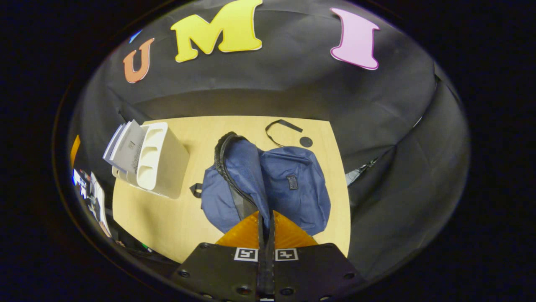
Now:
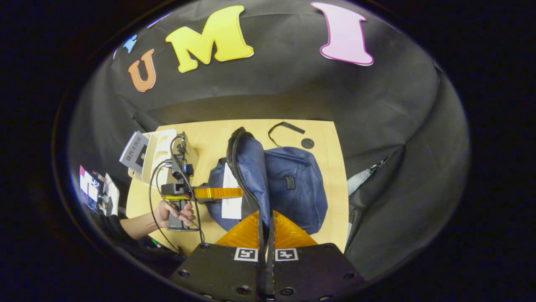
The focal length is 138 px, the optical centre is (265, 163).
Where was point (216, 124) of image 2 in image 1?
[208, 120]
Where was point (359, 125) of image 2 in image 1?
[355, 126]
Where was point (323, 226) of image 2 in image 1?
[328, 225]
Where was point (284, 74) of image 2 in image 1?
[289, 70]
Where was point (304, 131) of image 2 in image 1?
[301, 130]
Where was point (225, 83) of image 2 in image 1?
[225, 76]
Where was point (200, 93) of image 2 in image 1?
[195, 85]
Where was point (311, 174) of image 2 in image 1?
[313, 173]
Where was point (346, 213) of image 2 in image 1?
[348, 211]
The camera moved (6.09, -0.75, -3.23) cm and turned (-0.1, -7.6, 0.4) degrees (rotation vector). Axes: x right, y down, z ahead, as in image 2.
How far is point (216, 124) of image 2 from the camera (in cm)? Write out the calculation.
Match in image 1: (208, 120)
Lens distortion: too large to triangulate
Depth by eye: about 69.4 cm
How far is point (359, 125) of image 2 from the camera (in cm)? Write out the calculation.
Match in image 1: (355, 126)
Lens distortion: too large to triangulate
Depth by eye: about 52.0 cm
